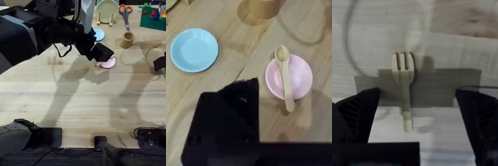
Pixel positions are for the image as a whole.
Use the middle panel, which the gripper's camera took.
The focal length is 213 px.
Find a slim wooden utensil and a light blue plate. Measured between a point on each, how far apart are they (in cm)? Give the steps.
Slim wooden utensil: at (284, 75), depth ≈ 34.7 cm
Light blue plate: at (194, 50), depth ≈ 36.3 cm
Difference across the image ≈ 15.7 cm
Depth difference = 36.3 - 34.7 = 1.6 cm
Total distance = √(difference across the image² + depth difference²) = √(15.7² + 1.6²) = 15.8 cm
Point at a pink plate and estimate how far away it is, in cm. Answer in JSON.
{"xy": [299, 78], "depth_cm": 35.7}
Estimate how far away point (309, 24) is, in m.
0.394
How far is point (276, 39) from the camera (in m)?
0.381
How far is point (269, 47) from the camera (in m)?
0.377
